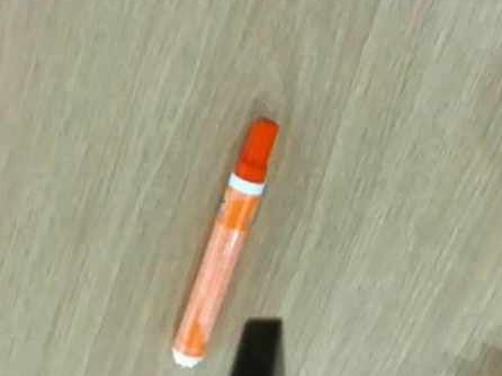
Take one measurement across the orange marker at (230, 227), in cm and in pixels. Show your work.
Actual size ≈ 13.0 cm
Endpoints: (183, 366), (268, 119)
Size in the image = √((268 - 183)² + (366 - 119)²) = 261 px
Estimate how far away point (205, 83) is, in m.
0.37
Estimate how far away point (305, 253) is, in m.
0.40
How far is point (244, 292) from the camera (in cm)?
41.0
